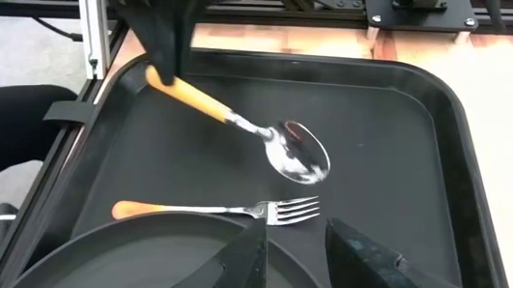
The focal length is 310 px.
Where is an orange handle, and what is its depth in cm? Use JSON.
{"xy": [181, 90], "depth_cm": 26.5}
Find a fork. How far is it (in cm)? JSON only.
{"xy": [282, 213], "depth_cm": 26.5}
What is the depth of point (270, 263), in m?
0.239
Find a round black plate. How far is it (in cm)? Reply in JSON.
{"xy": [129, 259], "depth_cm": 23.8}
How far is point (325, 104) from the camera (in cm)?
32.5
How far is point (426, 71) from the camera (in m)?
0.351
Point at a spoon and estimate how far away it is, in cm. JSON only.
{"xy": [297, 154], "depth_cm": 27.5}
